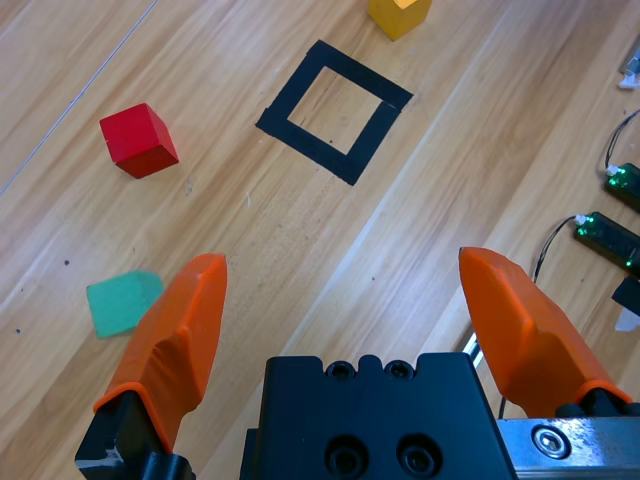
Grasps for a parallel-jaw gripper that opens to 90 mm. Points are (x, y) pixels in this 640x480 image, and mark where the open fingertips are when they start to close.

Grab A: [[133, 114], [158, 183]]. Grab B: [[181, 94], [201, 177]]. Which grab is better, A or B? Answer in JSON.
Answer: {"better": "A", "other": "misses"}

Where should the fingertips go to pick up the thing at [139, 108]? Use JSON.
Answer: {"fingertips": [[98, 157], [193, 131]]}

